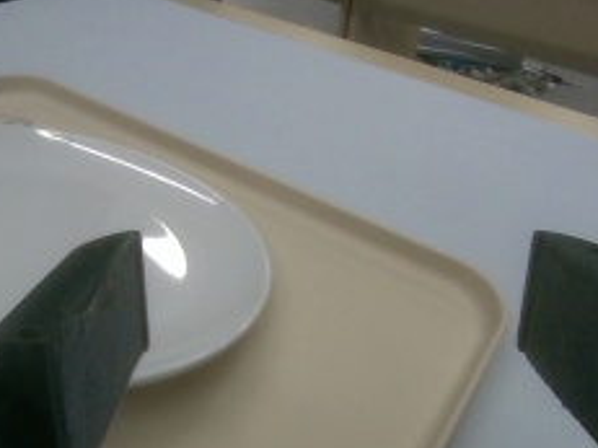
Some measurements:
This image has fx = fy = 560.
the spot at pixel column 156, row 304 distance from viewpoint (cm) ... 24.5
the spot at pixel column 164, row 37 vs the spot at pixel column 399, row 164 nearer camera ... spot at pixel column 399, row 164
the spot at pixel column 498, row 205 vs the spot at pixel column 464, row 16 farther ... spot at pixel column 464, row 16
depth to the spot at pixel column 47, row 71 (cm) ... 43.4
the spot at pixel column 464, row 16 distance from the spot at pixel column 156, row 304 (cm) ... 158.0
